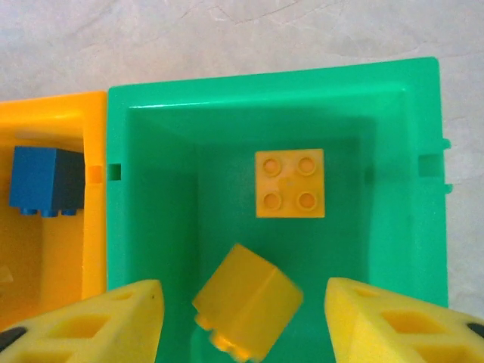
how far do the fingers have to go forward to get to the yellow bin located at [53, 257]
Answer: ~9.7 cm
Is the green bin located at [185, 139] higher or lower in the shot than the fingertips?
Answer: higher
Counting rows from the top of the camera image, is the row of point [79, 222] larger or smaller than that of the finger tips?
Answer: smaller
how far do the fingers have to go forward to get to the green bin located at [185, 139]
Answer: ~9.2 cm
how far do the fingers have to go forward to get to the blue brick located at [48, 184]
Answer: ~9.0 cm
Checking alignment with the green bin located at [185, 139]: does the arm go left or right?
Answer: left
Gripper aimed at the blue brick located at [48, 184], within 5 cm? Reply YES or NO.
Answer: NO
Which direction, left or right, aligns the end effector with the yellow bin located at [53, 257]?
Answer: left
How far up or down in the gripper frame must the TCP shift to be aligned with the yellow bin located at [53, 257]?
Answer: 6.9 cm down
